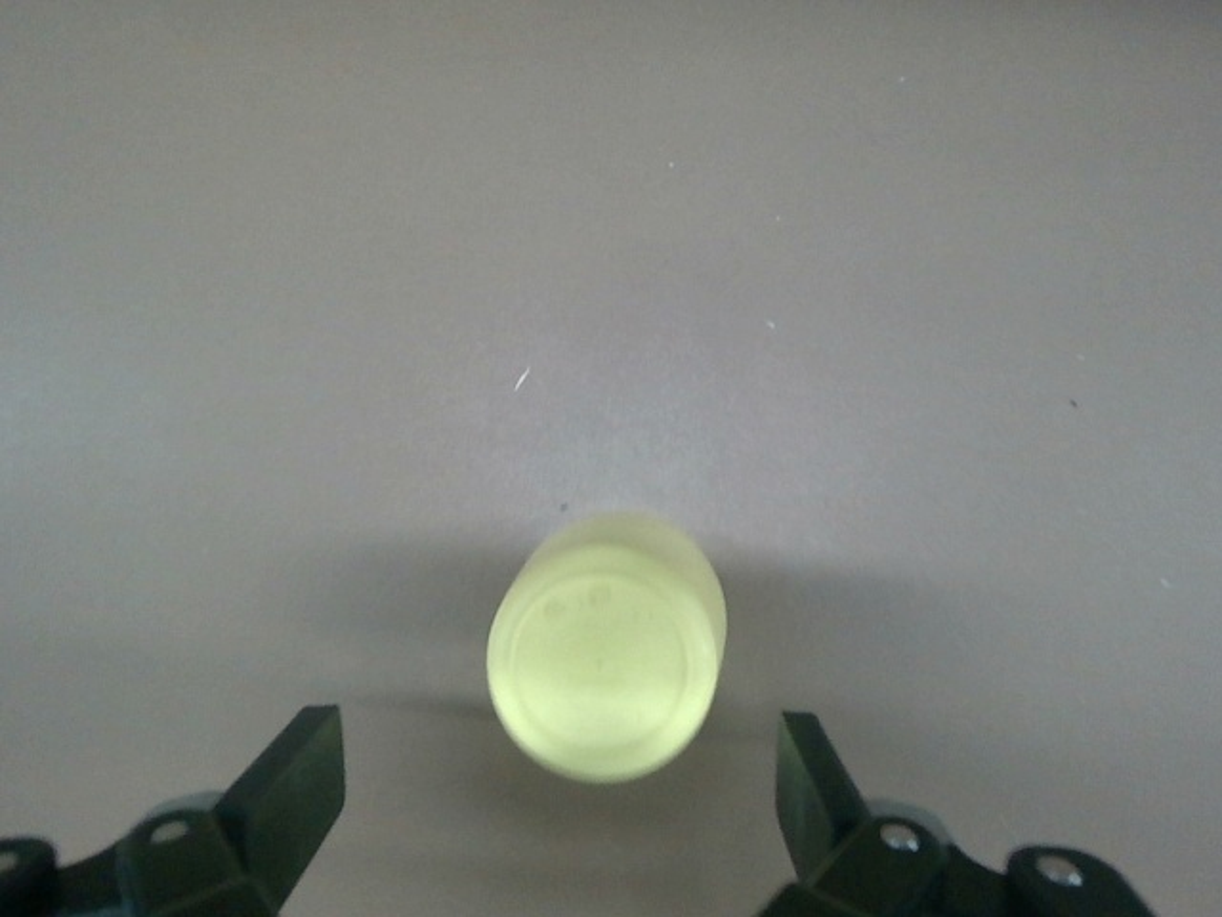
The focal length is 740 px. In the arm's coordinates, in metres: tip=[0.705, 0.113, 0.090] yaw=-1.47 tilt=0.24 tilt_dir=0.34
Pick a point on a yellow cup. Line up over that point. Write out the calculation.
Yellow cup: pixel (606, 646)
Where the gripper would land: (571, 720)
Offset right in the picture: about 0.009 m
Offset up in the picture: about 0.017 m
Picture right, in the arm's axes = (cos(yaw), sin(yaw)) = (cos(-1.47), sin(-1.47)) = (0.101, -0.995)
Picture up, in the arm's axes = (-sin(yaw), cos(yaw)) = (0.995, 0.101)
Move = offset right * picture right + offset up * picture up = 0.009 * (0.101, -0.995) + 0.017 * (0.995, 0.101) = (0.018, -0.007) m
Target = tip + move = (0.705, 0.113) + (0.018, -0.007) = (0.723, 0.106) m
Distance to move = sqrt(0.018^2 + (-0.007)^2) = 0.019 m
Lined up before the move (within 0.02 m)? 0.019 < 0.02, so yes
